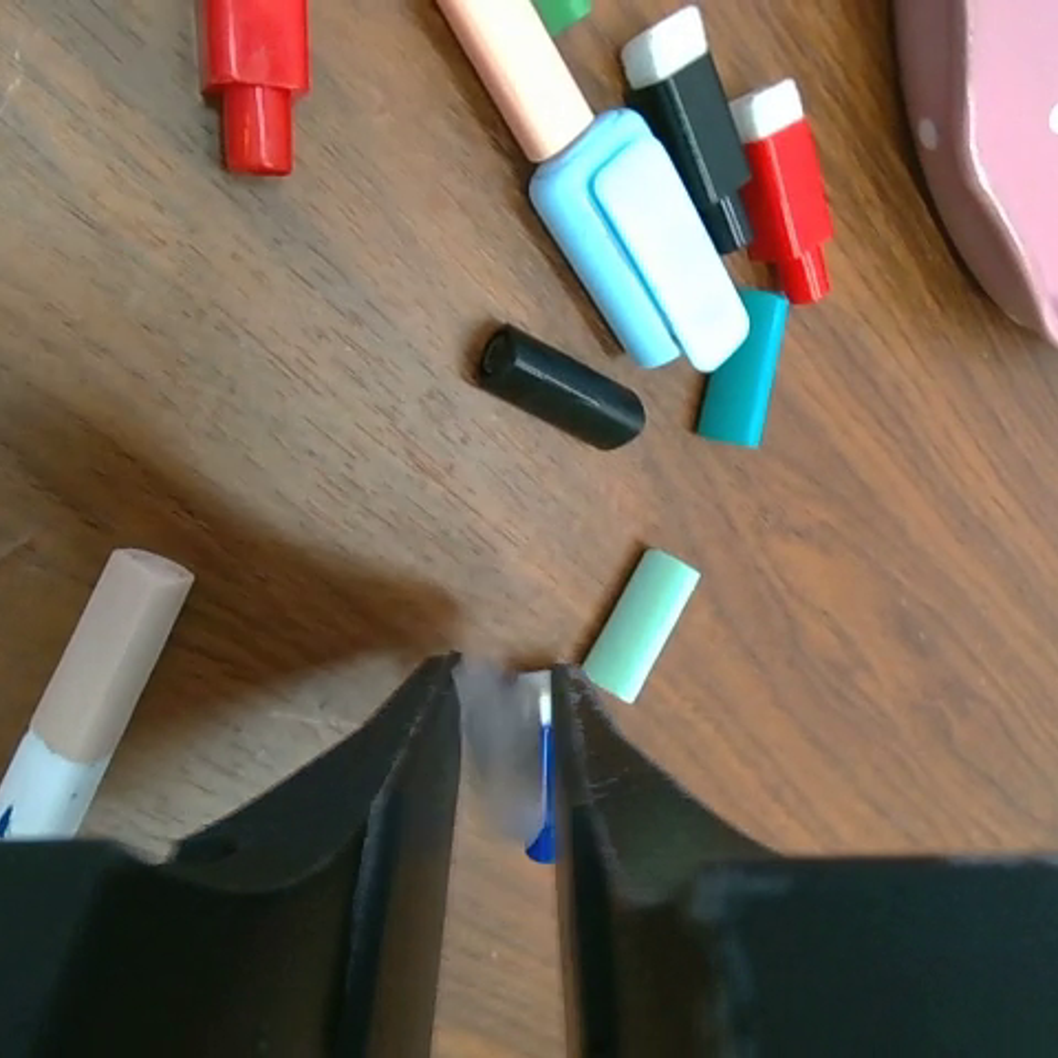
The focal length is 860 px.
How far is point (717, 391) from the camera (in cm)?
17.2
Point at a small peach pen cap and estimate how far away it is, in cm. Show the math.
Position in the image: (505, 42)
Endpoints: (486, 83), (553, 45)
Size in pixels = √((553 − 486)² + (83 − 45)²) = 77 px
True size ≈ 1.2 cm
Distance = focal length × true size ÷ size in pixels = 860 × 1.2 ÷ 77 = 13.4 cm
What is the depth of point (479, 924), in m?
0.184
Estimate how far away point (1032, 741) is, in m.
0.279
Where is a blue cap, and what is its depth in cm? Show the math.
Position in the image: (741, 386)
Endpoints: (727, 441), (761, 292)
Size in pixels = √((761 − 727)² + (441 − 292)²) = 153 px
True size ≈ 2.9 cm
Distance = focal length × true size ÷ size in pixels = 860 × 2.9 ÷ 153 = 16.3 cm
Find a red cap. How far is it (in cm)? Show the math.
Position in the image: (256, 38)
Endpoints: (206, 87), (307, 87)
Size in pixels = 307 − 206 = 101 px
True size ≈ 1.3 cm
Distance = focal length × true size ÷ size in pixels = 860 × 1.3 ÷ 101 = 11.1 cm
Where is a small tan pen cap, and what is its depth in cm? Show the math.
Position in the image: (93, 688)
Endpoints: (62, 755), (159, 555)
Size in pixels = √((159 − 62)² + (755 − 555)²) = 222 px
True size ≈ 3.2 cm
Distance = focal length × true size ÷ size in pixels = 860 × 3.2 ÷ 222 = 12.4 cm
